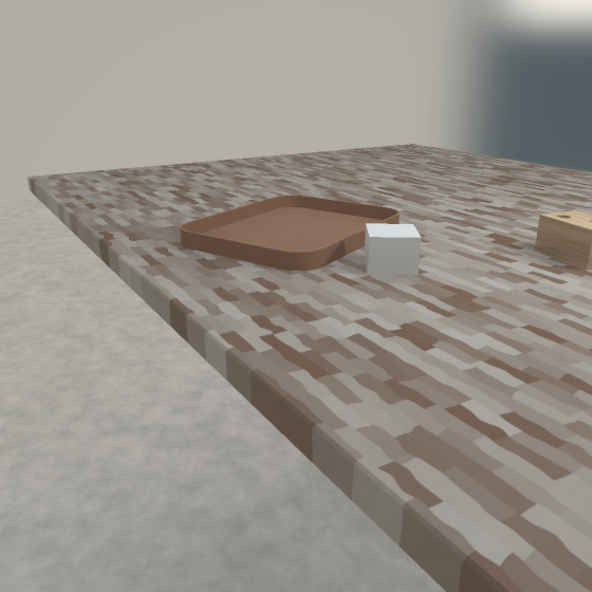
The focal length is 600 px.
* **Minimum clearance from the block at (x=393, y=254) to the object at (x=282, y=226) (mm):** 23
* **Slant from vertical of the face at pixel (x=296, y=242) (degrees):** 90
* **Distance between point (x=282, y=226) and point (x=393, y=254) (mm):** 223
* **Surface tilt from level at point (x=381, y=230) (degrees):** 0
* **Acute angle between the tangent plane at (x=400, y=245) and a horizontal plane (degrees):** 90
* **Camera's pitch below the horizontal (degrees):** 21
